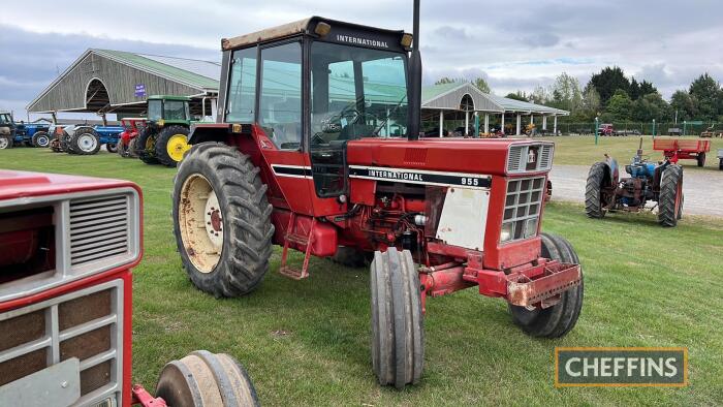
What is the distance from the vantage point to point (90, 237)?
164 cm

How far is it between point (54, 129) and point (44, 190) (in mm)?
33000

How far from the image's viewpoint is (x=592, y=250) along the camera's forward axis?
7.38 m

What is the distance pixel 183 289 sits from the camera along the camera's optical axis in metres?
5.12

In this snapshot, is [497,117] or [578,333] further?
[497,117]

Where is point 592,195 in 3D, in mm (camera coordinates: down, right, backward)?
(-146, 4339, -10203)

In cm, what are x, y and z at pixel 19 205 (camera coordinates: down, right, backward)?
(0, -90, -142)

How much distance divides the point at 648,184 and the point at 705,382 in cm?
742

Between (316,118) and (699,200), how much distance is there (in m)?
12.2

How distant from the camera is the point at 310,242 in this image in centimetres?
466

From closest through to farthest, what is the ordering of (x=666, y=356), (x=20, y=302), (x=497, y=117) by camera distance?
(x=20, y=302), (x=666, y=356), (x=497, y=117)

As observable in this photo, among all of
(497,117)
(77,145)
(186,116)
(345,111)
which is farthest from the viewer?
(497,117)

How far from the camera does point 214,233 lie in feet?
17.2

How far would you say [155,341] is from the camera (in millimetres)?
3939

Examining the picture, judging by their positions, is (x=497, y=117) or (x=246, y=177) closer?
(x=246, y=177)

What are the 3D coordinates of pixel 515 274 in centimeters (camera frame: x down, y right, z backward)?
(48, 105, -369)

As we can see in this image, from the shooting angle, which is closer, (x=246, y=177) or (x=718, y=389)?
(x=718, y=389)

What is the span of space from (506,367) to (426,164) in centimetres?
154

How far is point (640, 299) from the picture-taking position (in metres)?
5.30

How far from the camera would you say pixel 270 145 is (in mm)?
4840

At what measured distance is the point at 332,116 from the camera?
472cm

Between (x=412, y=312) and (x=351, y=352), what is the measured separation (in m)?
0.78

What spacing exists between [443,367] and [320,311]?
1.33 meters
